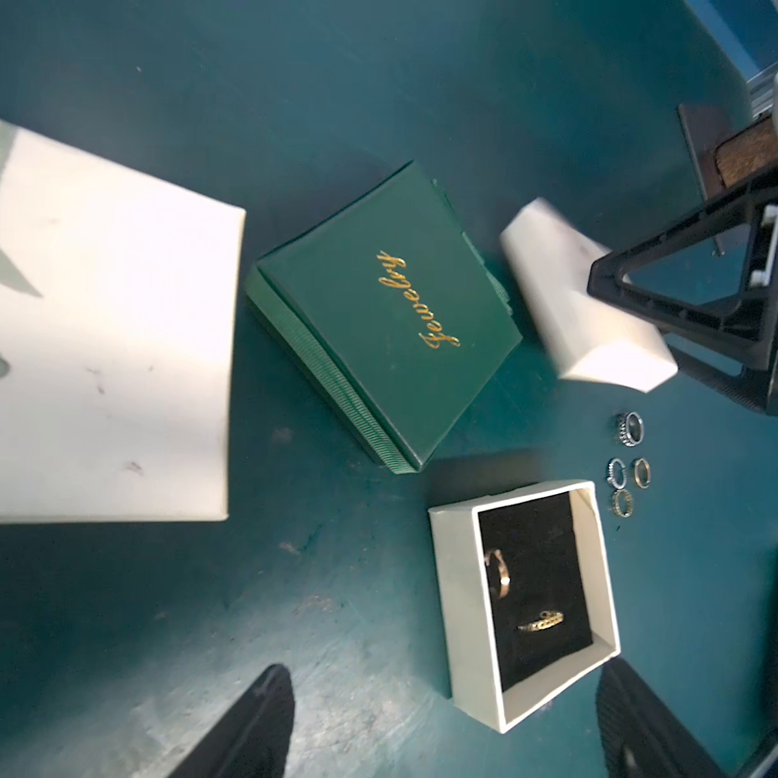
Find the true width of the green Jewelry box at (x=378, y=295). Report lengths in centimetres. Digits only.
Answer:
8.5
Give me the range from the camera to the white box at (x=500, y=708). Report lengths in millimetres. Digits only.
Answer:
169
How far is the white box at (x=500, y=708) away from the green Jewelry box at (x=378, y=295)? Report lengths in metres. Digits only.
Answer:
0.154
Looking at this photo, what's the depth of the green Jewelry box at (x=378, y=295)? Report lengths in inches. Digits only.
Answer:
6.2
